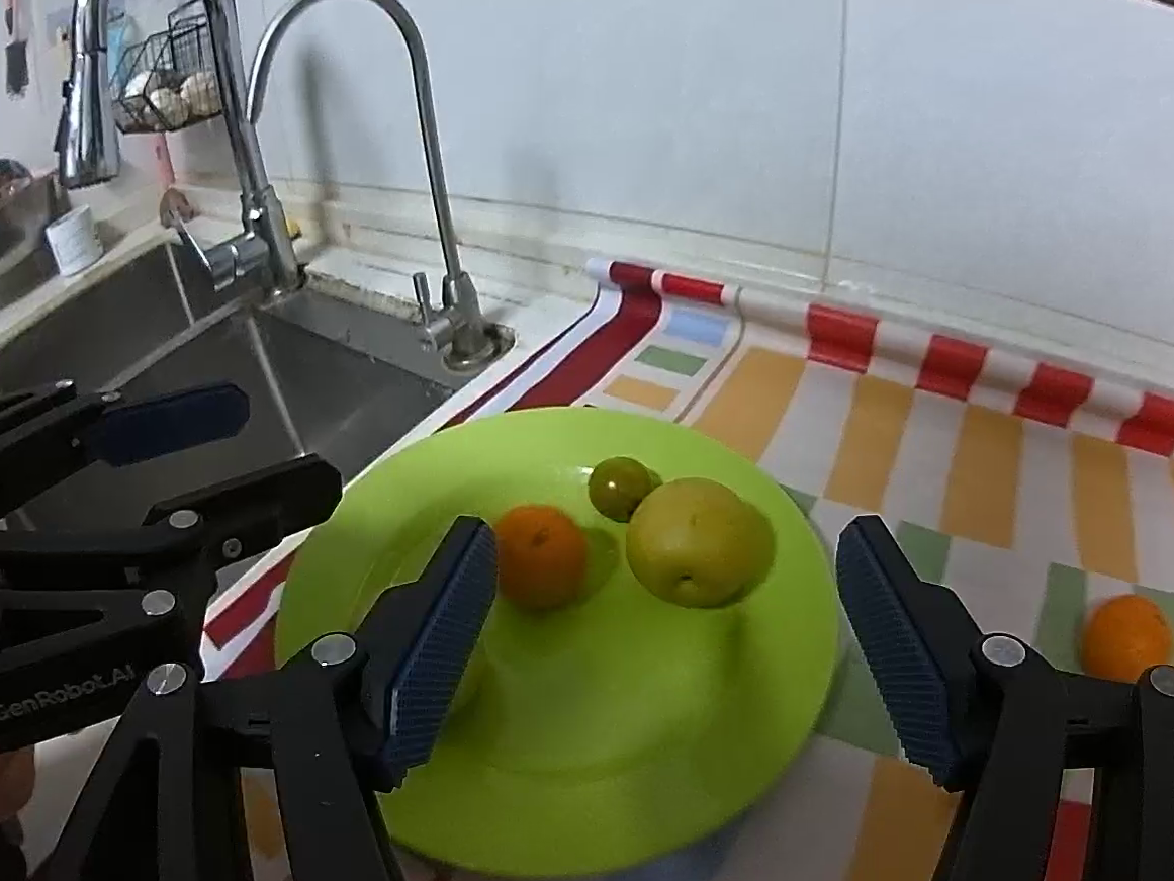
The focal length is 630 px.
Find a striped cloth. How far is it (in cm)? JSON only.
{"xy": [807, 374], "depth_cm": 37.0}
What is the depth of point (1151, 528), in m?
0.244
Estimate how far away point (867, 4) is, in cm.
27.7
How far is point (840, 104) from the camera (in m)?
0.315
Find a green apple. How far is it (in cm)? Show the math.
Pixel: (700, 547)
Edge pixels: (659, 596), (737, 495)
Size in the image = sqrt((737 - 659)^2 + (596 - 495)^2) = 128 px
Physical size: about 4.7 cm
Depth = focal length * physical size / size in the image = 630 * 4.7 / 128 = 23.1 cm
